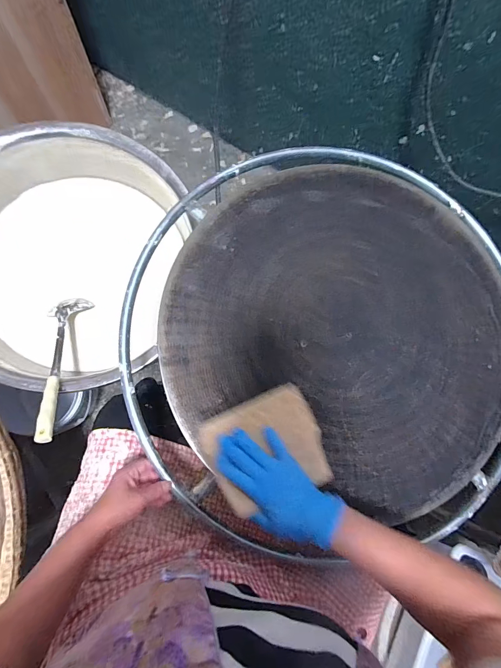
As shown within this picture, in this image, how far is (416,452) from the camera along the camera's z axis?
0.479 metres

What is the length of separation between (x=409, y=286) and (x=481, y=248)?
0.161 m

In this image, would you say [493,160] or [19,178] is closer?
[19,178]

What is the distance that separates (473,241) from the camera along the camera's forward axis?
567 millimetres

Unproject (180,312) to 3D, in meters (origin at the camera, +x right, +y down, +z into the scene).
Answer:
(-0.105, -0.028, 0.492)

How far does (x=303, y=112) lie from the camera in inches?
38.31

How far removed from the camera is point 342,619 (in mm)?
460

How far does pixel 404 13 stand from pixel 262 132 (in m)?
0.508

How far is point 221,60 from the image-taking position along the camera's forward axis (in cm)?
94.6

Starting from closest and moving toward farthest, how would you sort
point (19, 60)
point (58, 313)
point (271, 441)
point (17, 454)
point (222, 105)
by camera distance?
point (271, 441)
point (17, 454)
point (58, 313)
point (19, 60)
point (222, 105)

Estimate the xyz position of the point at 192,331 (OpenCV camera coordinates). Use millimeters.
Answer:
(-87, -1, 489)

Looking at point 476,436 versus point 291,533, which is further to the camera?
point 476,436

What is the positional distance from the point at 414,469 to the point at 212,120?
119.7cm

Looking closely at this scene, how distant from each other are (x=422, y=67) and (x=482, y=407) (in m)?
0.713

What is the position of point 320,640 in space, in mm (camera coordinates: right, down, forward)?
(60, 261, 246)

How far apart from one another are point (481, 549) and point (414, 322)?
60.7cm

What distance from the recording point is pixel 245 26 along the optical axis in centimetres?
84.1

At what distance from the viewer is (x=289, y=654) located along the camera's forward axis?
0.748 feet

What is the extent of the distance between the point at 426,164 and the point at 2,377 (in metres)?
1.113

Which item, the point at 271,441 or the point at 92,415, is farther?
the point at 92,415

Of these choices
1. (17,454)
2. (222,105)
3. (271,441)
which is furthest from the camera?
(222,105)

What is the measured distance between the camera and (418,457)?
477 millimetres

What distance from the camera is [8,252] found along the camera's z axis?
0.741 meters
